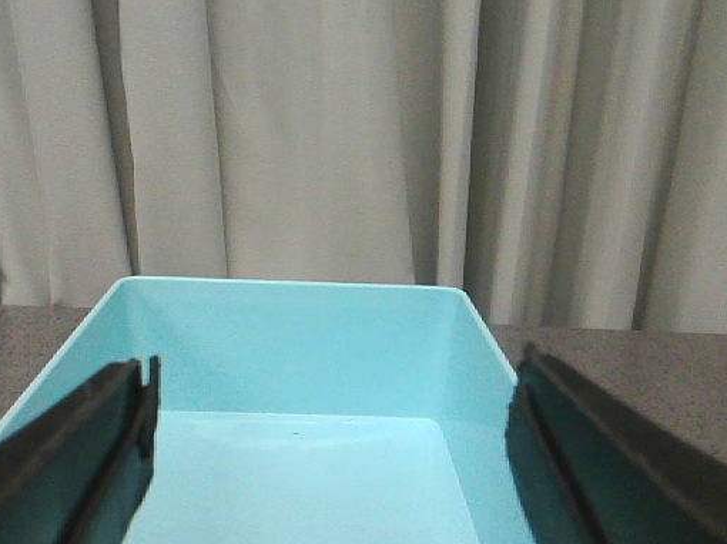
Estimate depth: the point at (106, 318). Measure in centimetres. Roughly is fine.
about 44 centimetres

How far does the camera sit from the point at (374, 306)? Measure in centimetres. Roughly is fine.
about 50 centimetres

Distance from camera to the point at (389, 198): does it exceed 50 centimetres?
yep

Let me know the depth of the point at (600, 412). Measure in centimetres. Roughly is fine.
about 9 centimetres

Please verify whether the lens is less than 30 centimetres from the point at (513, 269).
nope

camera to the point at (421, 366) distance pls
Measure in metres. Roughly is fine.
about 0.51 metres

